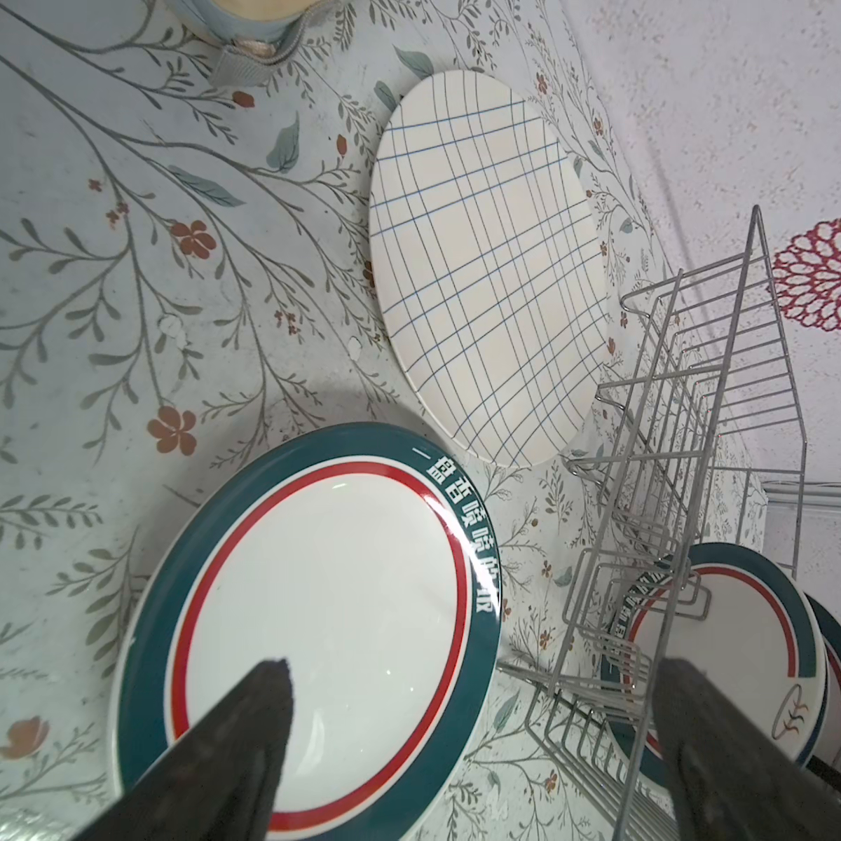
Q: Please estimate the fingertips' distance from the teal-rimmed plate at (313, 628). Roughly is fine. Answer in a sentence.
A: Distance is 157 mm.
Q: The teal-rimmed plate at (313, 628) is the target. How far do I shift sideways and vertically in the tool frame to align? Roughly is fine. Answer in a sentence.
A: Move the gripper 74 mm to the left and 97 mm down.
